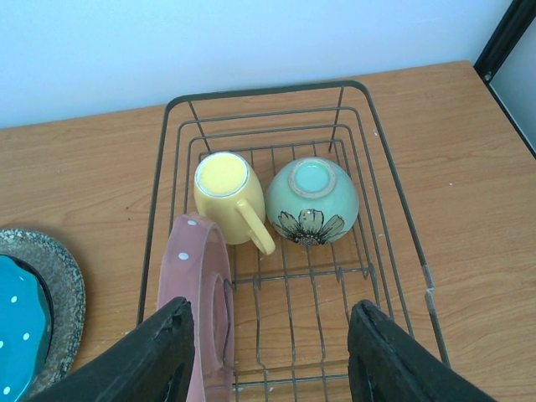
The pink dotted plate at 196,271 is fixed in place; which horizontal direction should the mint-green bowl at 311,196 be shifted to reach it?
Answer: Left.
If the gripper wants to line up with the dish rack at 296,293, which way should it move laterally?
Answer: Right.
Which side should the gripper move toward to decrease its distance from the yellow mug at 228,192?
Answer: Left.
